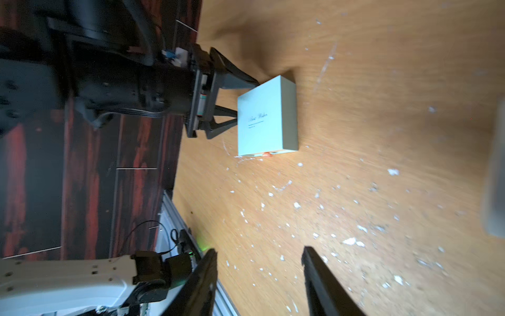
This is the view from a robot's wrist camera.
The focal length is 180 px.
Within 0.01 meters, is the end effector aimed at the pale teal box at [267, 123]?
no
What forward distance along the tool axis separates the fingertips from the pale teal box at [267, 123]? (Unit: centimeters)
To be level with the pale teal box at [267, 123], the gripper must still advance 16.9 centimeters.
